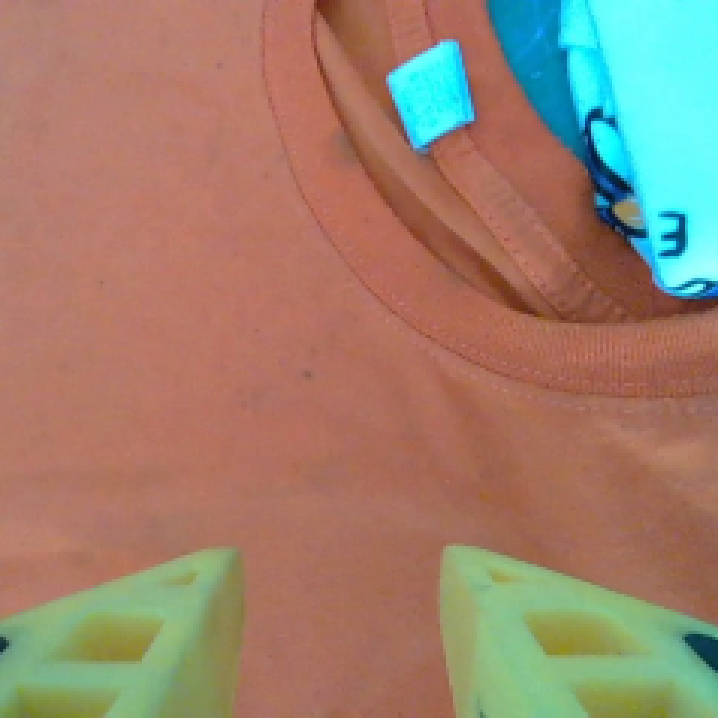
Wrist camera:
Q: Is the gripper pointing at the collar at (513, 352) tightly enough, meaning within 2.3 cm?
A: No.
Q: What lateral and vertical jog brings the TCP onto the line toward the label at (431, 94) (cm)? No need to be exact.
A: Right 3 cm / up 7 cm.
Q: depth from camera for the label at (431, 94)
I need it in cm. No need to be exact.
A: 16 cm.
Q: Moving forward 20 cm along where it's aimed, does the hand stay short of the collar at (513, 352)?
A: No.
